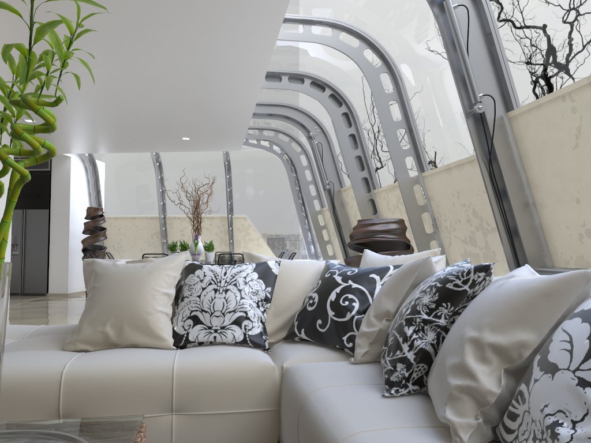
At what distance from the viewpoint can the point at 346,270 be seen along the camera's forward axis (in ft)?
8.78

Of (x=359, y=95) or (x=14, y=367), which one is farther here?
(x=359, y=95)

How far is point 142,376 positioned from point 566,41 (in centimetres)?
292

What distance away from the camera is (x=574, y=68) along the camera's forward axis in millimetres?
2977

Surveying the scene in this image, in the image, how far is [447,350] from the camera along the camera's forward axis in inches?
58.4

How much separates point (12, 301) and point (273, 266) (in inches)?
330

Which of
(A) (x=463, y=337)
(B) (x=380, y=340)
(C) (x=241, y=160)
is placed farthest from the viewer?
(C) (x=241, y=160)

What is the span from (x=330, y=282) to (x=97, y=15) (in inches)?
124

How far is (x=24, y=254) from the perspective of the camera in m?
10.7

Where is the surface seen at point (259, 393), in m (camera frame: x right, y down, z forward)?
(-0.16, 0.76, 2.26)

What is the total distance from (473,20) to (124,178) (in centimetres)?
955

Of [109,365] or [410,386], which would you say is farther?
[109,365]

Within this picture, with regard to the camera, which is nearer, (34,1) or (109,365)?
(109,365)

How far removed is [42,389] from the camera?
212 centimetres

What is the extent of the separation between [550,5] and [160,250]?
33.4 ft

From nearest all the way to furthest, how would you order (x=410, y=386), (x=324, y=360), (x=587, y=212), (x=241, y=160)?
(x=410, y=386)
(x=324, y=360)
(x=587, y=212)
(x=241, y=160)

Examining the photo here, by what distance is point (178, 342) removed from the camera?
258 cm

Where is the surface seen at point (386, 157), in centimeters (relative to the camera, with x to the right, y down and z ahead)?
(109, -76, 608)

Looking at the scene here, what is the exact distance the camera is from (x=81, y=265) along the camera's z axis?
36.4 ft

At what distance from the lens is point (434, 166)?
4.99 metres

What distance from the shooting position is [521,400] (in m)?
1.15

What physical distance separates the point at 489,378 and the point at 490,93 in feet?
9.14

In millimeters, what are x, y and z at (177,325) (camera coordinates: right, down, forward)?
(-604, 530, 2618)
